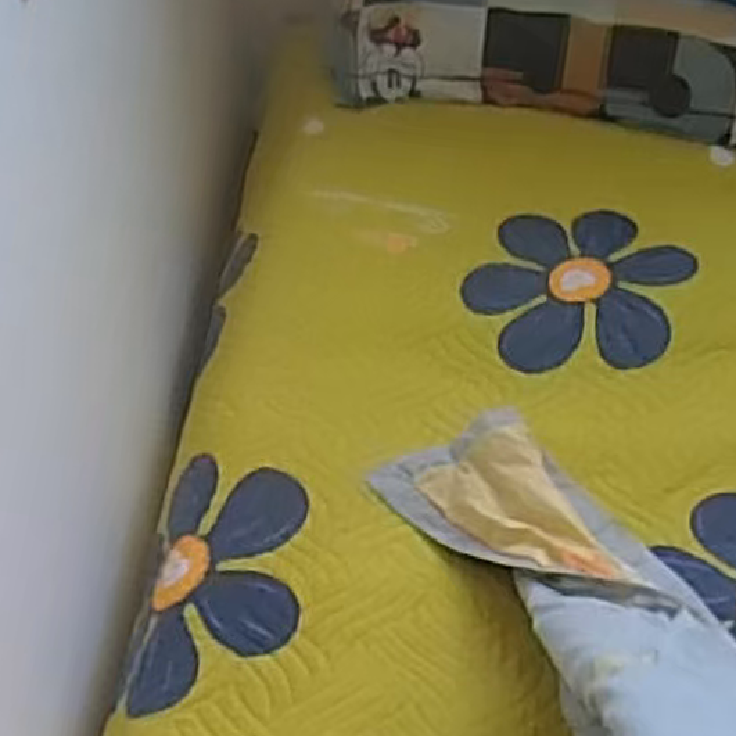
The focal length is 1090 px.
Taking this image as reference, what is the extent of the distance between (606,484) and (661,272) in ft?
1.083

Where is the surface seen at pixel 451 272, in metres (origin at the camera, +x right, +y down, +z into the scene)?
(0.104, -0.119, 1.354)

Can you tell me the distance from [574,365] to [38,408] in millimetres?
590

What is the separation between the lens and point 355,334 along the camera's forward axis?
4.238 feet

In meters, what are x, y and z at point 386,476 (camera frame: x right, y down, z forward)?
(0.019, 0.111, 1.145)

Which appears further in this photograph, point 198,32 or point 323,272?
point 198,32

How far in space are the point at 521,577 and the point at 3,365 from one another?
50.2 cm

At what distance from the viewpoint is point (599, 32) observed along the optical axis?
153.2 cm

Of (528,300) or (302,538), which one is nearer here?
(302,538)

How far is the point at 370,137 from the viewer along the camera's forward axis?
5.040 ft

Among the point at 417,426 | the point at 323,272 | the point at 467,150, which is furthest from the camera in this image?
the point at 467,150

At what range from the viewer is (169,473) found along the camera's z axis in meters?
1.303

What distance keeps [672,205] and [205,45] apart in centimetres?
88.5

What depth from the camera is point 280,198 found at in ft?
4.822

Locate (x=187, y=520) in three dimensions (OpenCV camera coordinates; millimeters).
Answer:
(-185, 156, 1148)

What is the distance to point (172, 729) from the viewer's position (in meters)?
0.982

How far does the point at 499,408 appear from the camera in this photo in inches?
47.18

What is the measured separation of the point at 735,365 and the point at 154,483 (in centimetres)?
68.3

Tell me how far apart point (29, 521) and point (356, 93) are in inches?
32.77

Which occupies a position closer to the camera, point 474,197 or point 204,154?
point 474,197

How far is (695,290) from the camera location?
1320 millimetres

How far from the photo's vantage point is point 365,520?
43.66 inches

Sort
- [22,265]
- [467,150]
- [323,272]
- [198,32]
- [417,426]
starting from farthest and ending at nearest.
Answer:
1. [198,32]
2. [467,150]
3. [323,272]
4. [417,426]
5. [22,265]
